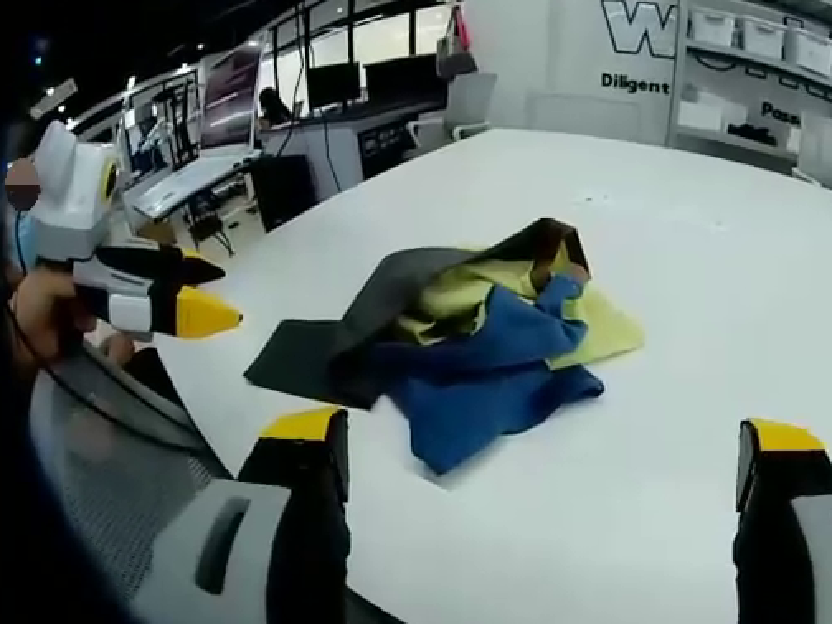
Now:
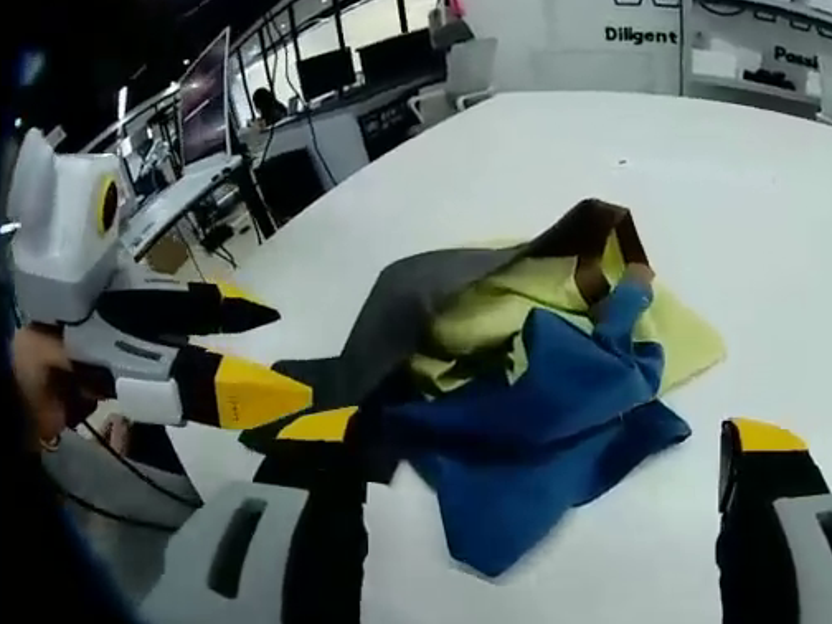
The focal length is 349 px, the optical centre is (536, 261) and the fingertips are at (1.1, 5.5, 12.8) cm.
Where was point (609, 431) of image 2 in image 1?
[539, 377]
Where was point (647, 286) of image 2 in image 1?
[580, 281]
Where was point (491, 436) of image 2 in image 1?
[454, 364]
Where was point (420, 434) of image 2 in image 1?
[401, 366]
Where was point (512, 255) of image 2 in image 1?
[484, 252]
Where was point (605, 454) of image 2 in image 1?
[535, 396]
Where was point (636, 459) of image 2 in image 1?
[558, 404]
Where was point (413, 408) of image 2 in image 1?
[399, 347]
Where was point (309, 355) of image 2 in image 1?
[312, 317]
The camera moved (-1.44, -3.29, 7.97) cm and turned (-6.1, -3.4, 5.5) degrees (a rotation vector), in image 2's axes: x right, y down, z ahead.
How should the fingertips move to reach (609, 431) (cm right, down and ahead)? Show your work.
Match in image 1: (539, 377)
Lens distortion: too large to triangulate
Estimated depth ≈ 16.2 cm
Right of the camera ≈ 3.8 cm
Down from the camera ≈ 8.8 cm
From the fingertips = (right, down, depth) − fingertips = (3.8, 8.8, 16.2) − (1.1, 5.5, 12.8) = (2.7, 3.3, 3.4) cm
Between the fingers? no
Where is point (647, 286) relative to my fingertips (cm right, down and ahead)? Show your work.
Match in image 1: (580, 281)
Lens distortion: too large to triangulate
Estimated depth ≈ 19.2 cm
Right of the camera ≈ 6.4 cm
Down from the camera ≈ 1.4 cm
From the fingertips = (right, down, depth) − fingertips = (6.4, 1.4, 19.2) − (1.1, 5.5, 12.8) = (5.3, -4.1, 6.4) cm
Between the fingers? no
